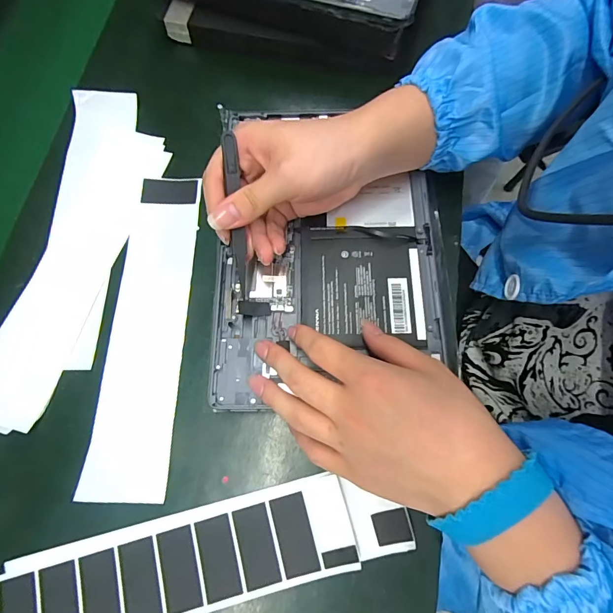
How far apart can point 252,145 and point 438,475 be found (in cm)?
22.9

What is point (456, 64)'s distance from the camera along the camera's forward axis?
26.2cm

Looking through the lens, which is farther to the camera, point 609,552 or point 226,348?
point 226,348

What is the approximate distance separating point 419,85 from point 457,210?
10.6 cm

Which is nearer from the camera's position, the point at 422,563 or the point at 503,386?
the point at 422,563

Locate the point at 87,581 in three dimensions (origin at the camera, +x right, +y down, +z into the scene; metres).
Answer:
(-0.147, 0.184, 0.260)

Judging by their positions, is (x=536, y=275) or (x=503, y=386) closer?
(x=536, y=275)

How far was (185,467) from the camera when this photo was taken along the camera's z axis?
282mm

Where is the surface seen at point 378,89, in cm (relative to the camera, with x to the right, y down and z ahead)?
(7.2, -21.9, 39.1)

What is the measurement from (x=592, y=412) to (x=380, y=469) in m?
0.150

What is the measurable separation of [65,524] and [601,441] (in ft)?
1.104

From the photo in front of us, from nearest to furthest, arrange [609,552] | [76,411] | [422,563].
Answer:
[609,552] < [422,563] < [76,411]

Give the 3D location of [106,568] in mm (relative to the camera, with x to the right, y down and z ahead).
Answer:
(-135, 177, 261)

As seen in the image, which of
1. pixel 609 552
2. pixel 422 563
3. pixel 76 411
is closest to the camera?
pixel 609 552

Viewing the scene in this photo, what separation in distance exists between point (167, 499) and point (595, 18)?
0.440m

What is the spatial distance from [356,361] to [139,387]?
17.6 cm

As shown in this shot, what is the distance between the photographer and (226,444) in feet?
0.943

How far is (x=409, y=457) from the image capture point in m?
0.203

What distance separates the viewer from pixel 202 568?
0.856ft

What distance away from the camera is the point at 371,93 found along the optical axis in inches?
15.51

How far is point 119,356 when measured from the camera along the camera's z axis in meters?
0.302

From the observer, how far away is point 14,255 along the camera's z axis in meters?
0.333

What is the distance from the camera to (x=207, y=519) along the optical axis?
270 mm
